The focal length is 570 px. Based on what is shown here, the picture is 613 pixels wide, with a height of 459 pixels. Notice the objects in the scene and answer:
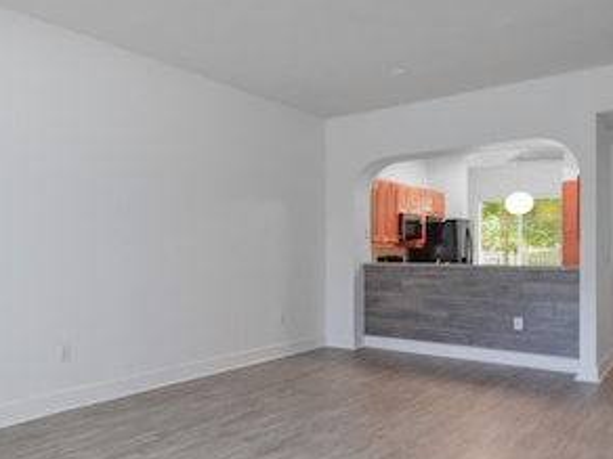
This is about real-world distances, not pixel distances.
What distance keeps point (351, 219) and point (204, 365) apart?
8.56 ft

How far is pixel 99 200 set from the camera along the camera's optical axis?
4.00 meters

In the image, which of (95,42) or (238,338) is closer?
(95,42)

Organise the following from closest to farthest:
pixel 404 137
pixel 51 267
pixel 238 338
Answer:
pixel 51 267
pixel 238 338
pixel 404 137

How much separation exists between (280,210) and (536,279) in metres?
2.52

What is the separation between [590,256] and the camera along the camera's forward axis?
18.2ft

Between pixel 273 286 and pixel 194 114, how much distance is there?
1.99 meters

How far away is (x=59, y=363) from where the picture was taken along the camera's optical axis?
12.0 ft

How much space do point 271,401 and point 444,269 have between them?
2.92 meters

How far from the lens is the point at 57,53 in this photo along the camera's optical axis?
12.3 ft

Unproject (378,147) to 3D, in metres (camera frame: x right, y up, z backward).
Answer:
(0.71, 0.88, -6.62)

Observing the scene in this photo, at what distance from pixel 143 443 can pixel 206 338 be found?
73.2 inches

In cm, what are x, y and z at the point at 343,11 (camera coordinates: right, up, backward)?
(19, 142, -392)

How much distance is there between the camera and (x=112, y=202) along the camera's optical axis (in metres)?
4.11

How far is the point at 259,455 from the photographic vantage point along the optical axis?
10.2ft

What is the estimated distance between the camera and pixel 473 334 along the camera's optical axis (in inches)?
249

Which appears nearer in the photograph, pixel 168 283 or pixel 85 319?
pixel 85 319

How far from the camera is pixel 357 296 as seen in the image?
6.83m

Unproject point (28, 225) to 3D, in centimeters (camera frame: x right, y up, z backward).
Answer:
(-185, 3, -347)

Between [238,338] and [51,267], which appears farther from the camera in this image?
[238,338]

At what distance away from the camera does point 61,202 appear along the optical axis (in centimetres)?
370

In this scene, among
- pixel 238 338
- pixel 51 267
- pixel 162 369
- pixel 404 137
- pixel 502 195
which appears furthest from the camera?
pixel 502 195

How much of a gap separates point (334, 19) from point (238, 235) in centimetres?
221
